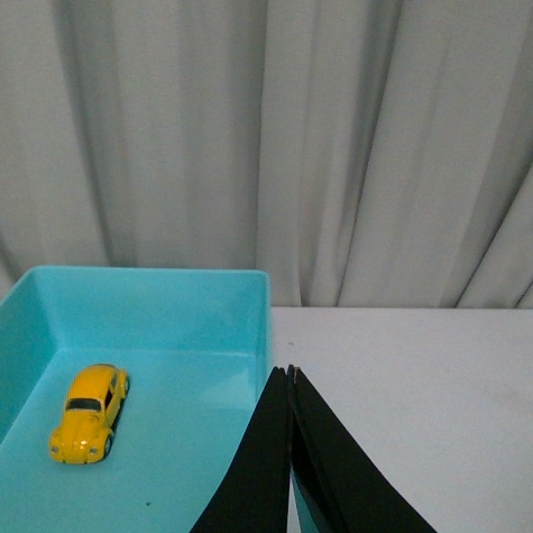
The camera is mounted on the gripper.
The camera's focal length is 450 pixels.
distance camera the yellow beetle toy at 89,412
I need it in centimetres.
About 37.8 centimetres from the camera.
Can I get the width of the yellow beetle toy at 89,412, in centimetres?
Roughly 4.4 centimetres.
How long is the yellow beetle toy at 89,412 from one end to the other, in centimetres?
around 8.9 centimetres
